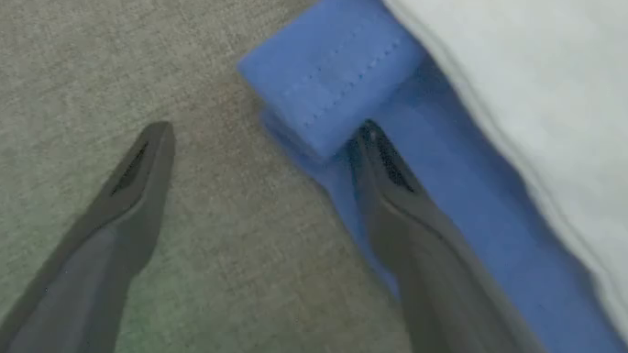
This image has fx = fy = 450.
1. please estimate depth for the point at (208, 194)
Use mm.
98mm
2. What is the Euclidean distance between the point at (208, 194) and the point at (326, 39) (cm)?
4.2cm
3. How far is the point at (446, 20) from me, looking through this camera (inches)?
3.6in
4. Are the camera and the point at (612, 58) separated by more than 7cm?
Yes
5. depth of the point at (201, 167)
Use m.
0.099m
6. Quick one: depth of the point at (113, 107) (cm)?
9.9cm
